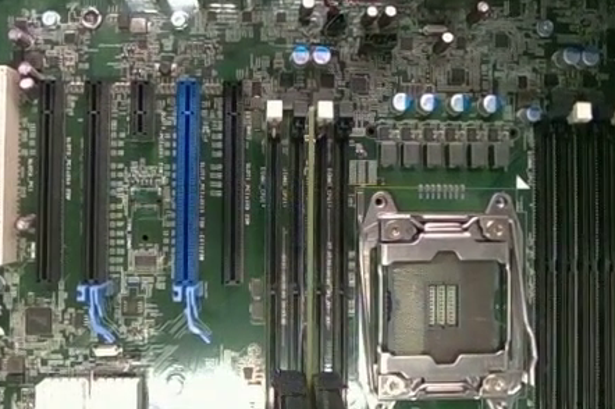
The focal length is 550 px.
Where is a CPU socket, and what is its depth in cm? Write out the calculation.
Position in the image: (444, 317)
Endpoints: (448, 213), (448, 398)
Span in pixels = 398 - 213 = 185 px
Actual span: about 8.3 cm
Depth = focal length * actual span / span in pixels = 550 * 8.3 / 185 = 24.7 cm
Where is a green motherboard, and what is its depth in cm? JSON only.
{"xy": [209, 150], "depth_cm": 25.0}
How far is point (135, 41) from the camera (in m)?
0.251
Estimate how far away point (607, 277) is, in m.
0.250
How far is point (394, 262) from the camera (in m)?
0.247
